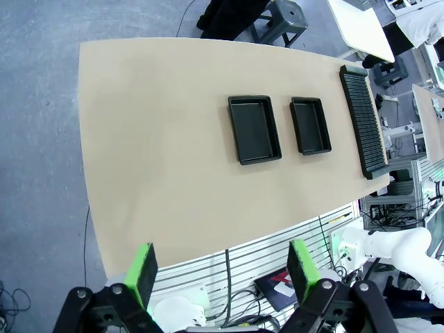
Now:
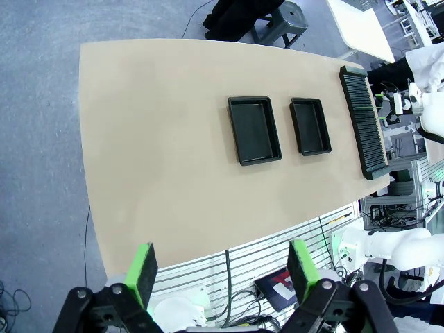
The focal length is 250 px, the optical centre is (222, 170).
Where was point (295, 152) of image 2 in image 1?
[295, 152]
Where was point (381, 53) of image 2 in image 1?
[382, 53]
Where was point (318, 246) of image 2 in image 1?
[317, 246]
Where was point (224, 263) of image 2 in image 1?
[224, 262]
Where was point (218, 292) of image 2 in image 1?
[218, 291]
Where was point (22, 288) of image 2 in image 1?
[22, 287]
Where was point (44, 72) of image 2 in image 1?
[44, 71]
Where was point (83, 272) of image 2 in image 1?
[83, 272]
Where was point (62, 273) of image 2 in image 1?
[61, 273]
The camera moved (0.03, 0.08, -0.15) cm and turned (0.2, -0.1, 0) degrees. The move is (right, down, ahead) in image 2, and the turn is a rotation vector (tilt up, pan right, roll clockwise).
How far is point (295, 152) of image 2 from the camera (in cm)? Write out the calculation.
Same point in image 1: (295, 152)
Lens distortion: small
Corrected for the turn = (295, 152) rotated by (-0.2, 0.1, 0) degrees = (295, 153)
Shift in y = 153 - 152 = 1 px, too small to triangulate
Depth: about 76.7 cm
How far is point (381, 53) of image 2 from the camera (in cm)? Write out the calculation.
Same point in image 1: (382, 53)
Lens distortion: too large to triangulate
Depth: about 117.1 cm
